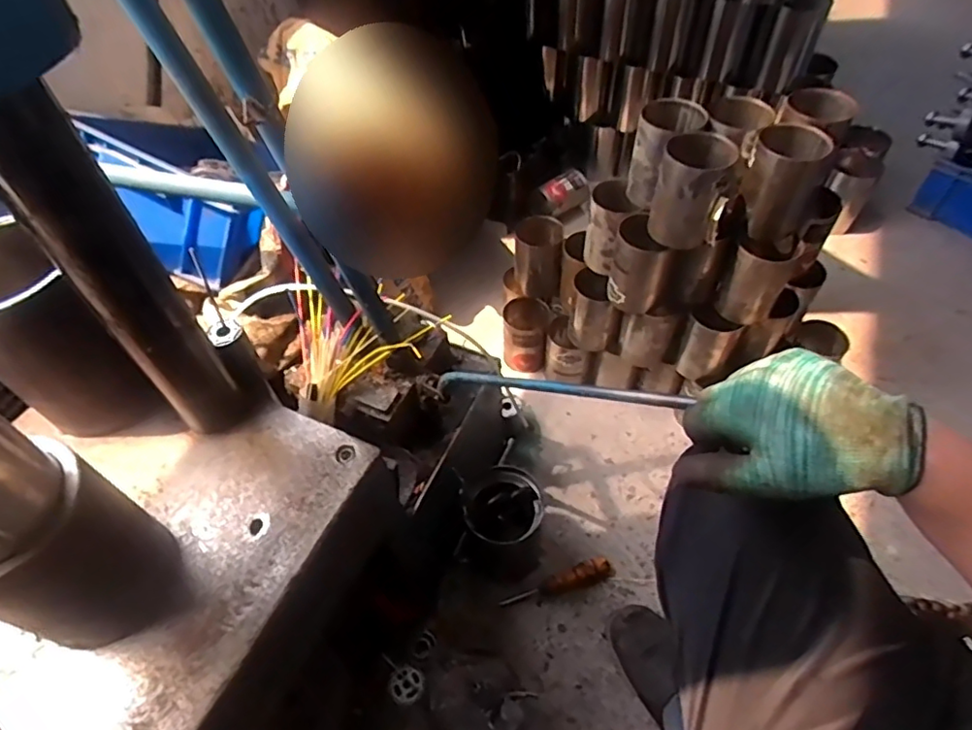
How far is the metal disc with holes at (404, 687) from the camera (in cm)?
83.1
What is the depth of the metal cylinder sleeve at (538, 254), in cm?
111.3
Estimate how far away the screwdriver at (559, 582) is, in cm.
90.9
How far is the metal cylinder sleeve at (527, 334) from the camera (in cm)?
116.3
